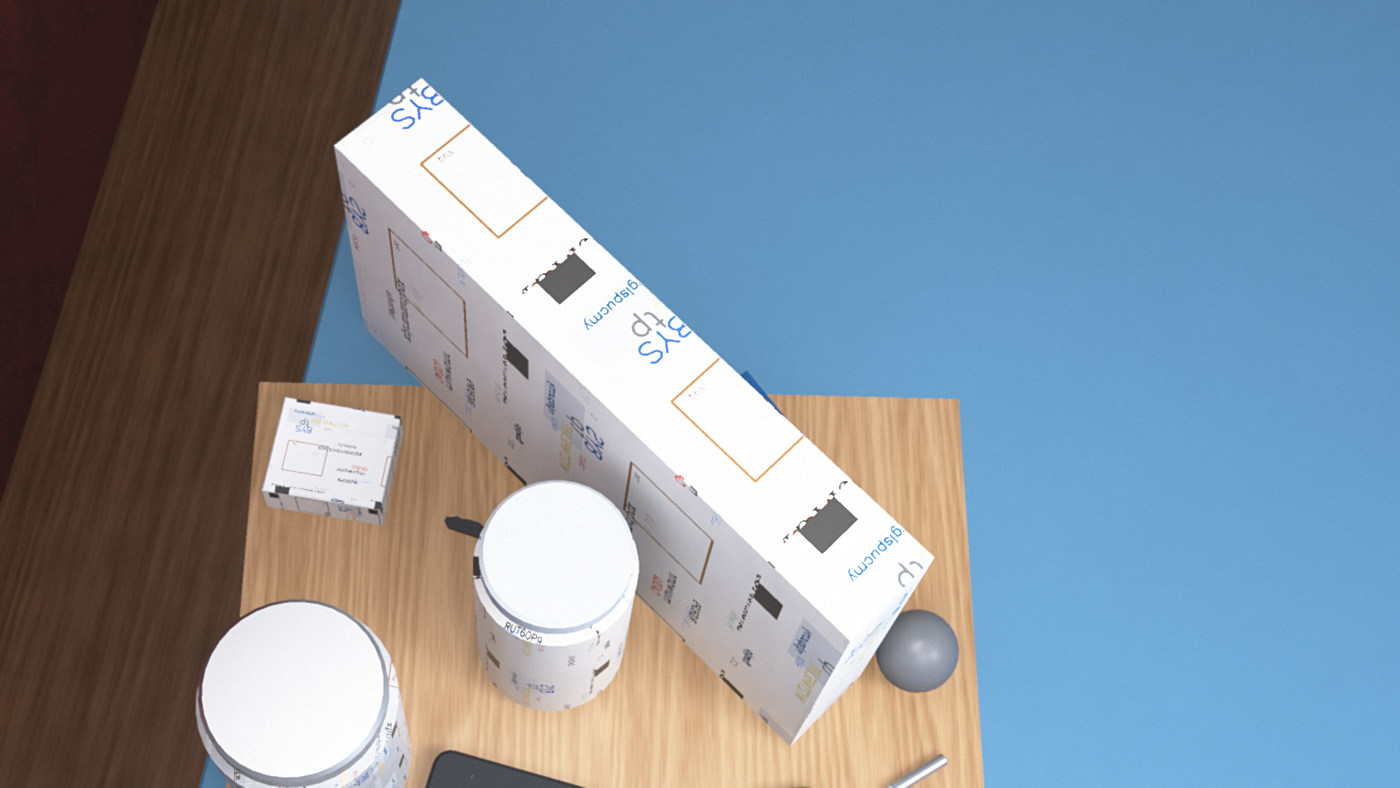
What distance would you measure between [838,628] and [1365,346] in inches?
18.12

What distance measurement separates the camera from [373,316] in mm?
1055

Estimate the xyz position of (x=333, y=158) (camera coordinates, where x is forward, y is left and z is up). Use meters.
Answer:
(1.880, 0.348, 0.224)

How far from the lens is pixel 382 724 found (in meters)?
0.870

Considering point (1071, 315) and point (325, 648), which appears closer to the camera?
point (325, 648)

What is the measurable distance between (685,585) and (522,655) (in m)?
0.091

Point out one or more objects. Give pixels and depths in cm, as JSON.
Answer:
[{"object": "jar", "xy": [302, 702], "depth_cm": 85.9}]

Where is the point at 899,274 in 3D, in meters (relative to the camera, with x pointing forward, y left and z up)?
(1.129, -0.114, 0.068)

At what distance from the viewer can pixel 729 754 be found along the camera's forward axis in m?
1.013

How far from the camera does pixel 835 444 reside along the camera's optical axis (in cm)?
108.4

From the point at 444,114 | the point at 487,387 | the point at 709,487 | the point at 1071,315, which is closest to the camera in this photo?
the point at 709,487

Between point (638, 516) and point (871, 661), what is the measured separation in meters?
0.174

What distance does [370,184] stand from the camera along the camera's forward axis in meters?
0.902

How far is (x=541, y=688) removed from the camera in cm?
96.5

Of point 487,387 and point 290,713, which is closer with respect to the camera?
point 290,713

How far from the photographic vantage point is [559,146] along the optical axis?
1142 millimetres

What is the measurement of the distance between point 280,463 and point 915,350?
1.161ft

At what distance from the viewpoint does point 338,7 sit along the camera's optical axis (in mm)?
1945
